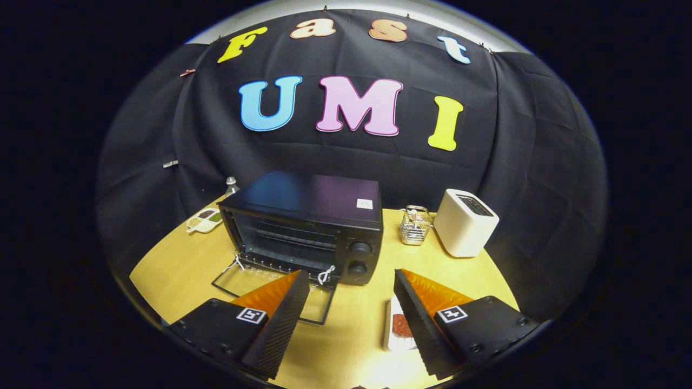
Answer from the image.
Q1. Tell me which of the small bottle at [231, 185] and the black toaster oven at [308, 225] sits nearer to the lens.
A1. the black toaster oven

Q2. Would you say point [304, 106] sits under 50 inches away from the camera?
A2. yes

Q3. quick q: point [376, 245] farther from cam than the white pop-up toaster at [465, 221]?
A3. no

Q4. Compare the depth of point [446, 320] and point [444, 259]; which is closer to the camera?
A4. point [446, 320]

Q5. Is point [464, 275] at less than 7.4 inches from the camera?
A5. no

Q6. Camera distance of point [398, 87]? Roughly is fine.
A6. 24 inches

Q7. please estimate depth for point [265, 277]
Roughly is fine.
A7. 13 inches

Q8. dist the black toaster oven at [308, 225] to the small bottle at [231, 185]? Roughly is fine.
A8. 14 inches

